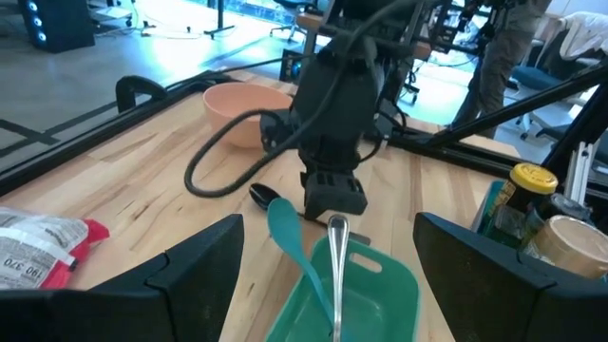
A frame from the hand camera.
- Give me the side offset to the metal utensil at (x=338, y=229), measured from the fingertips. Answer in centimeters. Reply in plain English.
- The off-center distance of the metal utensil at (x=338, y=229) from the gripper centerline is 2.2 centimeters right.
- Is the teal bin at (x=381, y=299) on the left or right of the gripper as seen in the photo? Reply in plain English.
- With respect to the fingers, the teal bin at (x=381, y=299) is located on the right.
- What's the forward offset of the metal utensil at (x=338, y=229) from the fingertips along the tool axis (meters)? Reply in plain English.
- Looking down the gripper's axis, the fingertips are behind the metal utensil at (x=338, y=229) by 0.173 meters.
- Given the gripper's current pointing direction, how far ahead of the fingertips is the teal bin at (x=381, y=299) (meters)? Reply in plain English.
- The along-axis distance from the fingertips to the teal bin at (x=381, y=299) works out to 0.150 meters.
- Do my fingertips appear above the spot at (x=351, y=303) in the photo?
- Yes.
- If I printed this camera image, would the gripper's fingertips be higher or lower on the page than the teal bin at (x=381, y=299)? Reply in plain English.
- In the camera image, the gripper's fingertips appear higher than the teal bin at (x=381, y=299).
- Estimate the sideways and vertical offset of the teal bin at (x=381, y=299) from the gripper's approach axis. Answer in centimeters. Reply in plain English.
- To center the teal bin at (x=381, y=299) on the tool axis, the gripper moves 6.5 centimeters right and 16.8 centimeters down.
